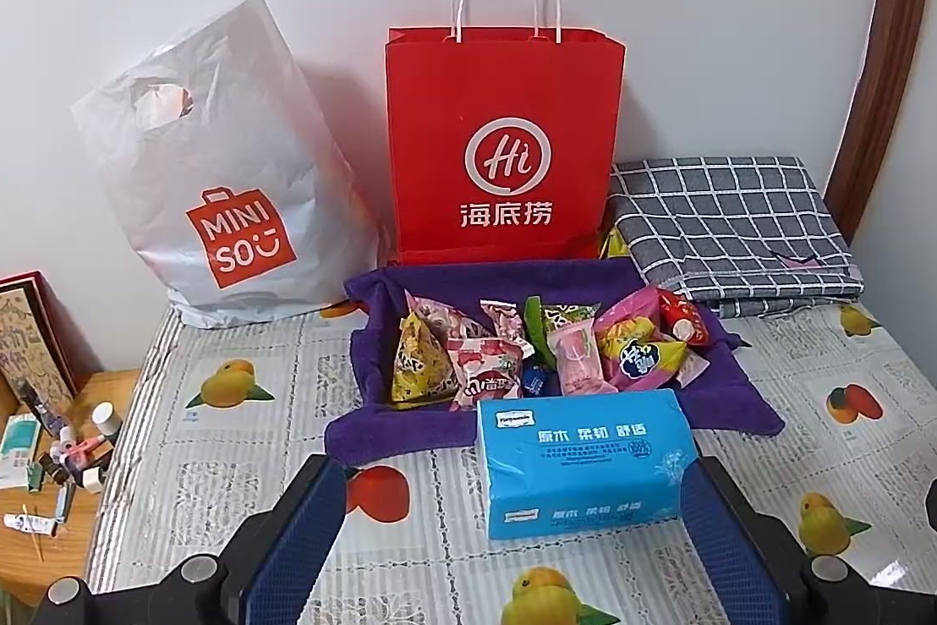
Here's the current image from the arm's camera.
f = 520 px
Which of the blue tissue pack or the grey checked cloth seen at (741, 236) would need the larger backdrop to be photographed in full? the grey checked cloth
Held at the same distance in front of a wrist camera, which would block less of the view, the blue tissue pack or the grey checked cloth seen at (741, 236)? the blue tissue pack
